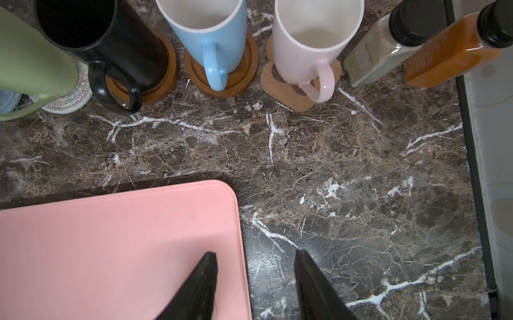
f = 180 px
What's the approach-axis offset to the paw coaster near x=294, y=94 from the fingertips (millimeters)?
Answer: 212 millimeters ahead.
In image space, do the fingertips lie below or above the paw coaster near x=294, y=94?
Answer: The fingertips appear below the paw coaster near x=294, y=94 in the image.
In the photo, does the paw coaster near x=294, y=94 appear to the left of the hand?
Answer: no
